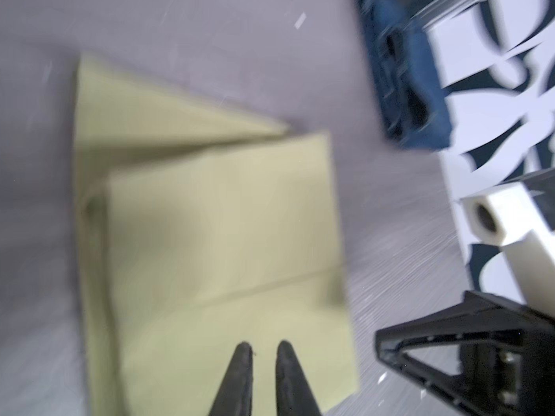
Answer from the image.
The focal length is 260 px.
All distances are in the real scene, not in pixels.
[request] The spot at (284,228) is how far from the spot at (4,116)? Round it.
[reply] 17 cm
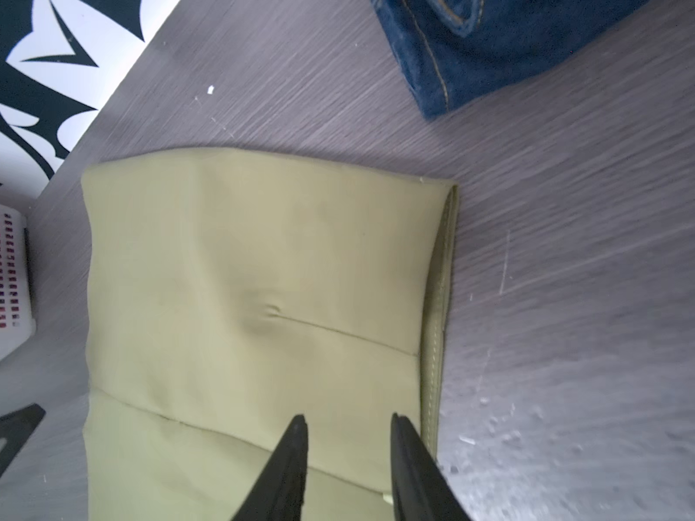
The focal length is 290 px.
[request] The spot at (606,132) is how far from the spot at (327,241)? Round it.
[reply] 14 cm
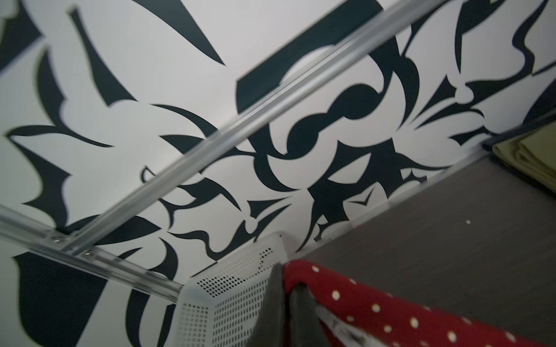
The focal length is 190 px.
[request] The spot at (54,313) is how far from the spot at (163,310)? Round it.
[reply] 23 cm
